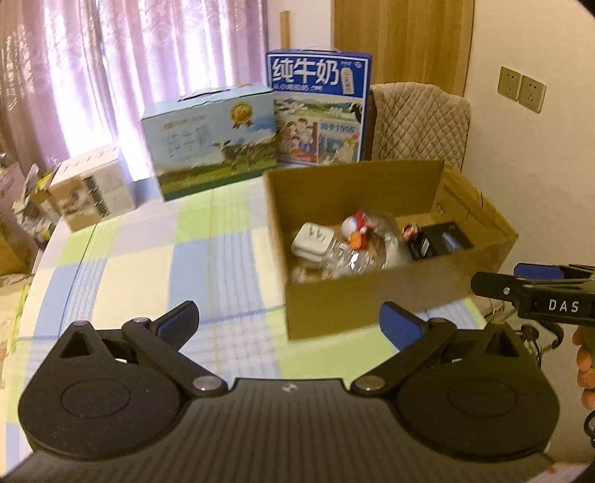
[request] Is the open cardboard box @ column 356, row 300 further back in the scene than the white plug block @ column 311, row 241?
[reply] no
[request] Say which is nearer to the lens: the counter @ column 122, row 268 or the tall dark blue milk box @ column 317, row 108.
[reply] the counter
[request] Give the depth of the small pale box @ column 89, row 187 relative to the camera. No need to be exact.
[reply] 46 cm
